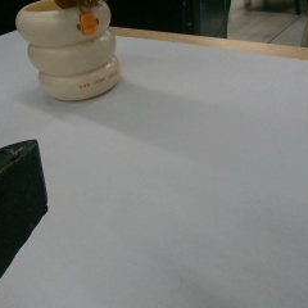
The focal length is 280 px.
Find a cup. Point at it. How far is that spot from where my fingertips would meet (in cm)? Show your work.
Where the fingertips would meet: pixel (184, 170), depth ≈ 11.2 cm
Cup: pixel (71, 58), depth ≈ 29.8 cm
Ahead = object depth - fingertip depth = 29.8 - 11.2 = 18.6 cm
Right of the fingertips ≈ -10.7 cm
Down from the fingertips ≈ -10.9 cm
Straight-line distance = √(ahead² + right² + down²) = √(18.6² + (-10.7)² + (-10.9)²) = 24.1 cm
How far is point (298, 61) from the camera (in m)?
0.361
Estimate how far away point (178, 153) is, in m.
0.241
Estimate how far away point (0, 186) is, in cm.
6.9
